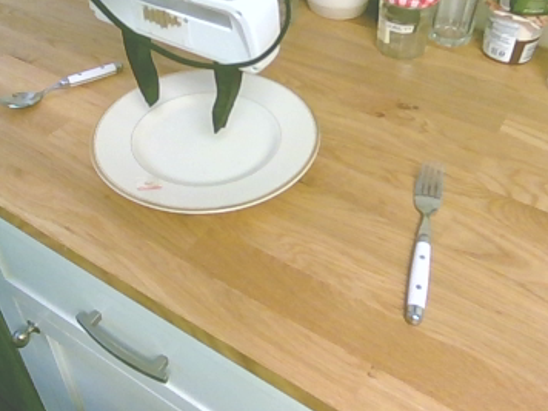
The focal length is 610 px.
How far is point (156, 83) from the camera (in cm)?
63.7
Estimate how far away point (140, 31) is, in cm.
57.3
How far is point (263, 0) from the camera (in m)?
0.493
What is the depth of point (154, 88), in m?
0.638
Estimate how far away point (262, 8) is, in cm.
49.1
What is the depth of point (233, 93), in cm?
58.2
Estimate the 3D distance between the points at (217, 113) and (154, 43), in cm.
9.6
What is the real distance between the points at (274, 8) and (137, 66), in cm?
17.9
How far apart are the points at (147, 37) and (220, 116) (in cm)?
10.5
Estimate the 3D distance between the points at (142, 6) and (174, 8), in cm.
3.7
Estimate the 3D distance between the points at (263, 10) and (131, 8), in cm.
13.9
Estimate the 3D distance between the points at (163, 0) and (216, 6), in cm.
5.9
